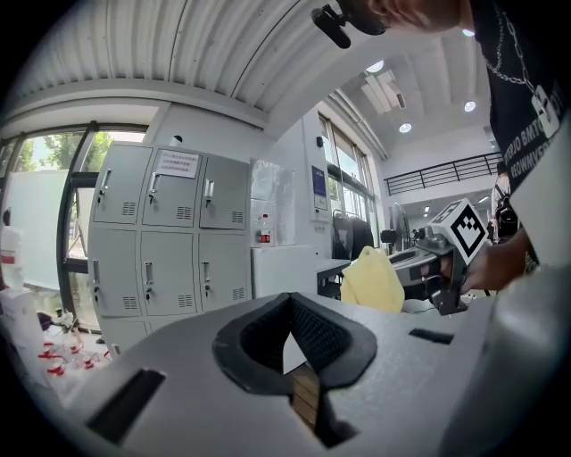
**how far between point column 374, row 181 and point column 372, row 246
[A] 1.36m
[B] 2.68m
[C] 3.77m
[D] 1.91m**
C

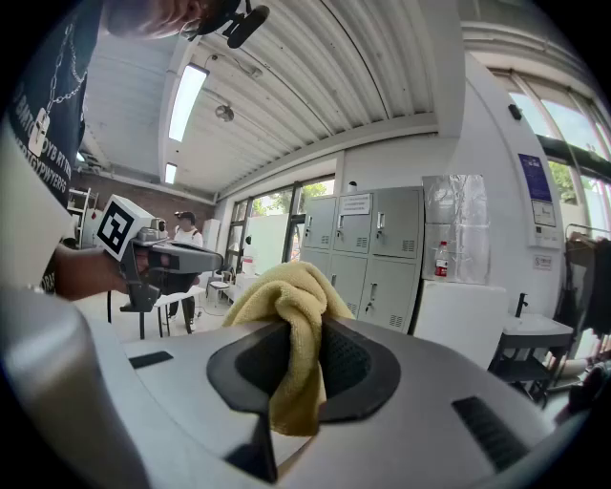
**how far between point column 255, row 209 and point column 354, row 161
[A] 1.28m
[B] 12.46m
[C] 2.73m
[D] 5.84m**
C

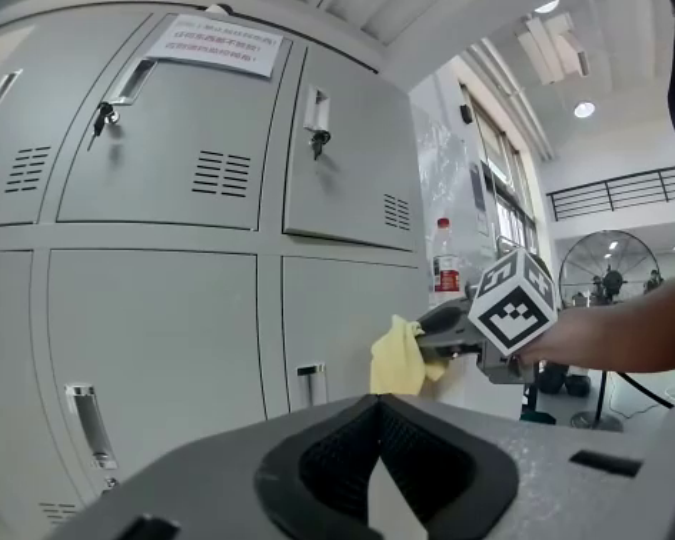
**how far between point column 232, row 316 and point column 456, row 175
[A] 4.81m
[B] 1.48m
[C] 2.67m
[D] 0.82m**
D

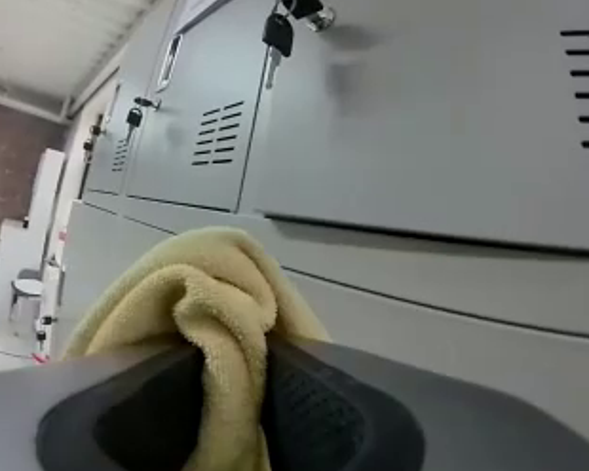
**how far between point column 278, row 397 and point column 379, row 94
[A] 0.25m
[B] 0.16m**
B

